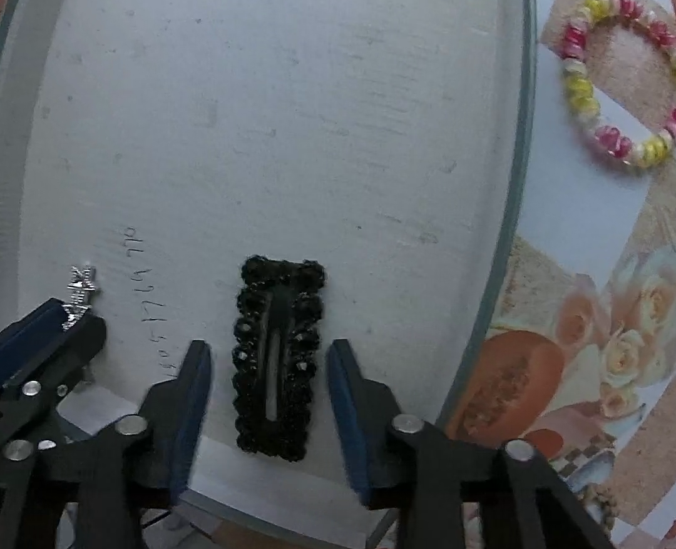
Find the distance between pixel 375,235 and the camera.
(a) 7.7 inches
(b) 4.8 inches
(b)
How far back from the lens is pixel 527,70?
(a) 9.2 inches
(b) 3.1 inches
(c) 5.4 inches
(b)
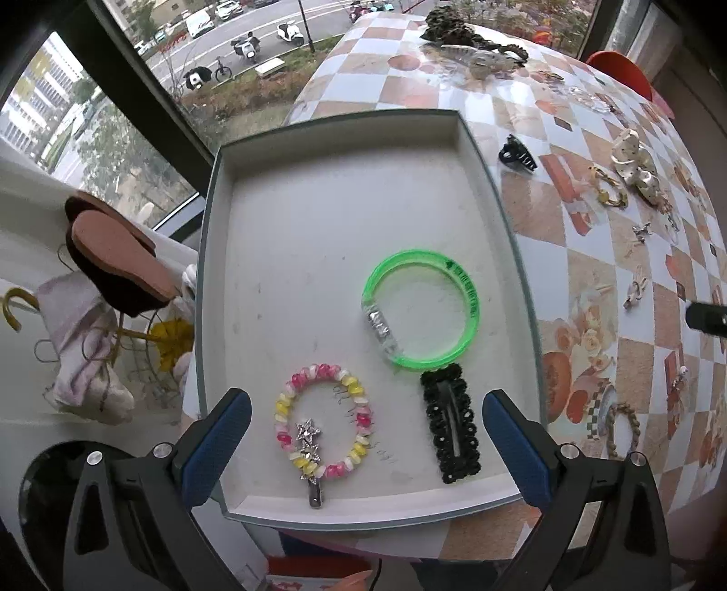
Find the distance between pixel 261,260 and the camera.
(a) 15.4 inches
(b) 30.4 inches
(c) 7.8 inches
(c)
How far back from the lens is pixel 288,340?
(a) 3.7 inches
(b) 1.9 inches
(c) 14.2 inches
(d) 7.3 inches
(d)
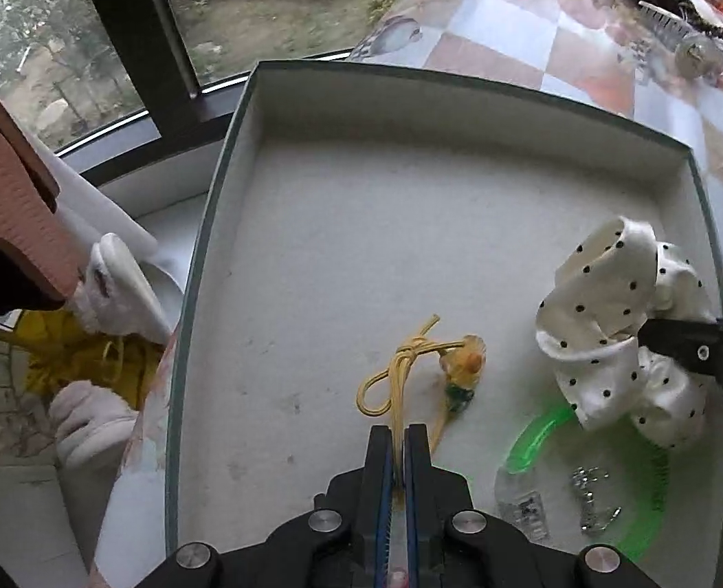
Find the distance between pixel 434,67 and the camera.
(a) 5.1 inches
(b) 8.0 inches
(b)
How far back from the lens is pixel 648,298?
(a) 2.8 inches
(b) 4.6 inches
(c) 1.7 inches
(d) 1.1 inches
(b)
